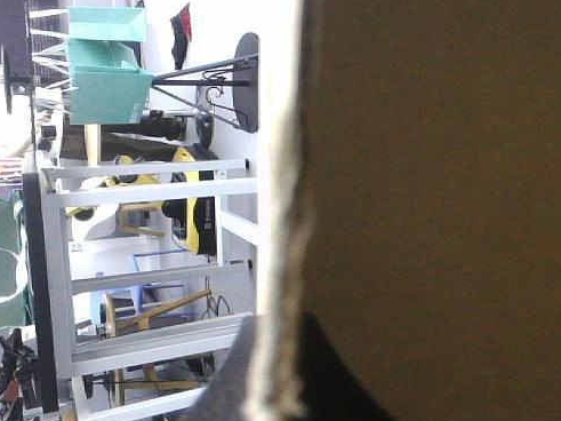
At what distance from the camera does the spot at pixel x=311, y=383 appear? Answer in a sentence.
Along the camera's viewing axis, the spot at pixel x=311, y=383 is 0.3 ft out.
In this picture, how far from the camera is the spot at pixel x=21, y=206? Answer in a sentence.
The picture puts the spot at pixel x=21, y=206 at a depth of 6.3 ft.
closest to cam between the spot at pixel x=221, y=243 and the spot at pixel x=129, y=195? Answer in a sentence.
When the spot at pixel x=221, y=243 and the spot at pixel x=129, y=195 are compared by distance to the camera, the closer is the spot at pixel x=129, y=195.
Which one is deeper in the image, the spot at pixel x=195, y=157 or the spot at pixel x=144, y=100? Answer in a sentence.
Between the spot at pixel x=144, y=100 and the spot at pixel x=195, y=157, the more distant from the lens is the spot at pixel x=195, y=157.
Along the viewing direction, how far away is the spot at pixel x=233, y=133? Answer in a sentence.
The picture puts the spot at pixel x=233, y=133 at a depth of 11.4 ft.
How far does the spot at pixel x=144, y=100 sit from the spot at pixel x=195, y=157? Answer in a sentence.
Between the spot at pixel x=195, y=157 and the spot at pixel x=144, y=100, the distance is 3.0 ft.
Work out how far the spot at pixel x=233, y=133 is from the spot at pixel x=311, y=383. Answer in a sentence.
The segment joining the spot at pixel x=233, y=133 and the spot at pixel x=311, y=383 has a length of 11.2 ft.
